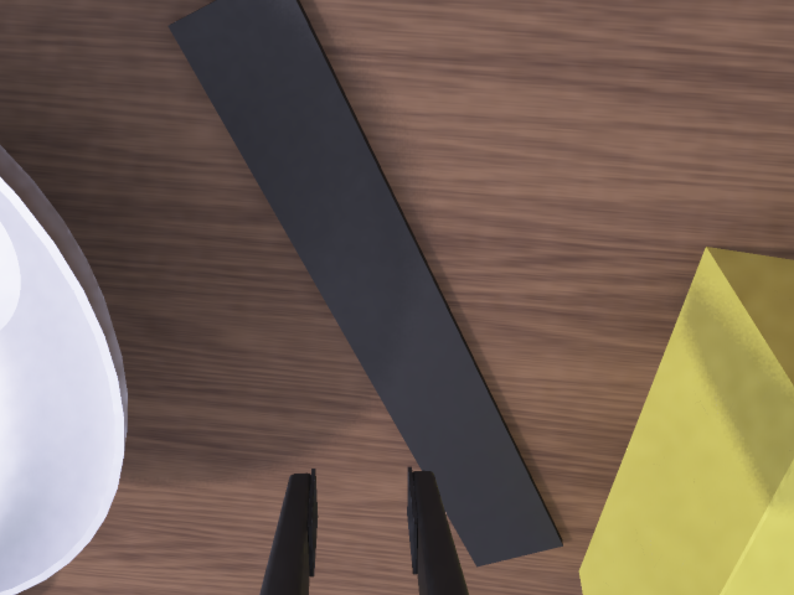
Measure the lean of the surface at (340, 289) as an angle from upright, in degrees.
Around 90 deg
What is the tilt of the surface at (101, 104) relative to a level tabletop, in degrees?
Around 0 deg
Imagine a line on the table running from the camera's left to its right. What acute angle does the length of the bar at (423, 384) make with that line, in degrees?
Around 65 deg
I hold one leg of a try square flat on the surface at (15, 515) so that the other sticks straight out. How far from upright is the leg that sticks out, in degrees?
Around 53 deg
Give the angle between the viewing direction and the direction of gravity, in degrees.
Around 30 deg
